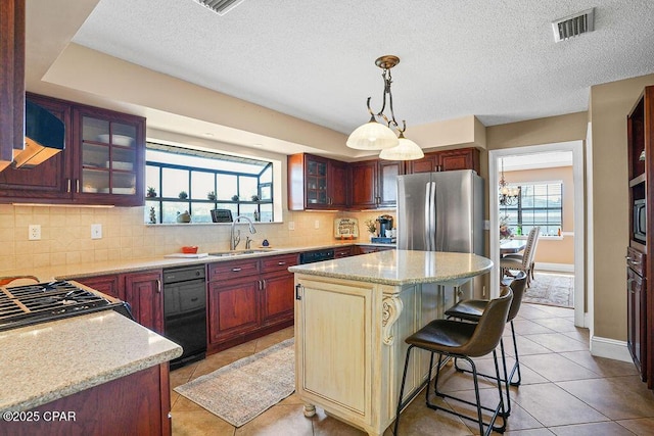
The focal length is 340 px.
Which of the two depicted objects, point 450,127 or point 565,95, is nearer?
point 565,95

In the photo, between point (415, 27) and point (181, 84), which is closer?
point (415, 27)

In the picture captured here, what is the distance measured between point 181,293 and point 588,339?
389 centimetres

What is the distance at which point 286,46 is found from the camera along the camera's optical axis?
7.72 feet

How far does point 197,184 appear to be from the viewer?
385 centimetres

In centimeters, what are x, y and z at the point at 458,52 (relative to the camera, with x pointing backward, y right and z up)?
(-245, 94, 118)

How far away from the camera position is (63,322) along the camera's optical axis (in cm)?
121

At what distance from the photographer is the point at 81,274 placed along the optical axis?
2.29 meters

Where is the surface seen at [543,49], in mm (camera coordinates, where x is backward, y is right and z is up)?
(-2430, 1526, 1191)

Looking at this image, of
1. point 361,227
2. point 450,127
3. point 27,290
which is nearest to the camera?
point 27,290

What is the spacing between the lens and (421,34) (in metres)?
2.20

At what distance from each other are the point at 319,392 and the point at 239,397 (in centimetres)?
67

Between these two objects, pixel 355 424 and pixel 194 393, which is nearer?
pixel 355 424

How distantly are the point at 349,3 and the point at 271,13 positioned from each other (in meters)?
0.46

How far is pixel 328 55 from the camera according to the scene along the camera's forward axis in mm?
2484

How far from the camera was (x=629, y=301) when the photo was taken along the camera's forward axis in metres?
2.76

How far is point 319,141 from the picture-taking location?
4367 millimetres

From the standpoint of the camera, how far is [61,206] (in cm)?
273

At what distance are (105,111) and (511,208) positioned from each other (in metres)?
8.18

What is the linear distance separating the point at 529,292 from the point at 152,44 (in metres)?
5.97

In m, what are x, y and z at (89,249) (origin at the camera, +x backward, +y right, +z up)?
(-2.87, -1.98, -0.26)

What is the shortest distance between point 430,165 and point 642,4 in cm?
262

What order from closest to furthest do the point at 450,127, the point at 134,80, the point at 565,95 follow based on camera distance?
the point at 134,80 → the point at 565,95 → the point at 450,127
